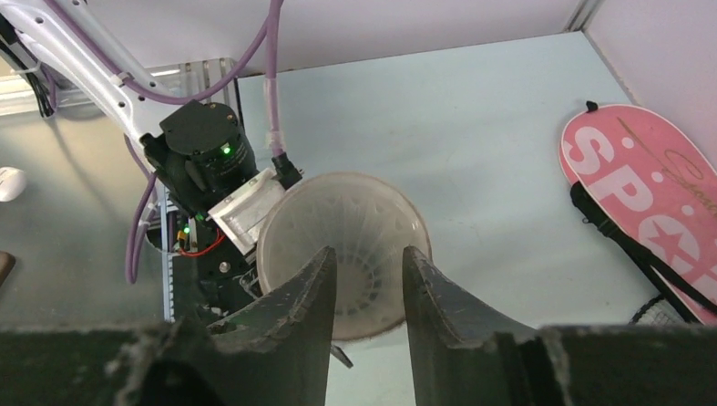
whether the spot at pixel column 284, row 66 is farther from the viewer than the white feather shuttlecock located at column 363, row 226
Yes
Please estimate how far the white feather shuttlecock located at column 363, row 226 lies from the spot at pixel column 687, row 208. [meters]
Approximately 0.680 m
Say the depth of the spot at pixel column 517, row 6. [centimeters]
Approximately 75.9 cm
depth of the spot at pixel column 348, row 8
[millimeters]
Approximately 684 mm
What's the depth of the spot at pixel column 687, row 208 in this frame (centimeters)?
Approximately 60.1 cm
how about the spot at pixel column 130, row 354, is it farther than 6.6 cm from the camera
No
